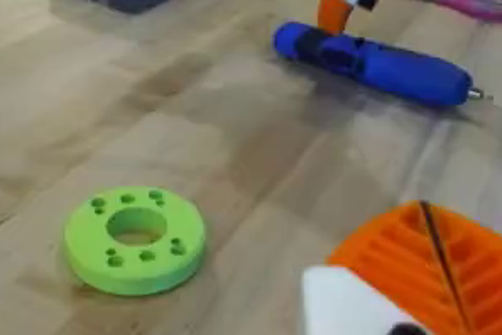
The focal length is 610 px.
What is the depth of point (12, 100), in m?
0.530
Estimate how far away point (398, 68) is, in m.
0.599
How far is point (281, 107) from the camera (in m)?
0.578
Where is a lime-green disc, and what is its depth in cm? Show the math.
Location: (136, 229)
Opposite edges: (65, 241), (205, 241)
Size in pixels = 205 - 65 = 140 px
Actual size ≈ 8.6 cm
Distance from the camera = focal length × actual size / size in pixels = 610 × 8.6 / 140 = 37.5 cm
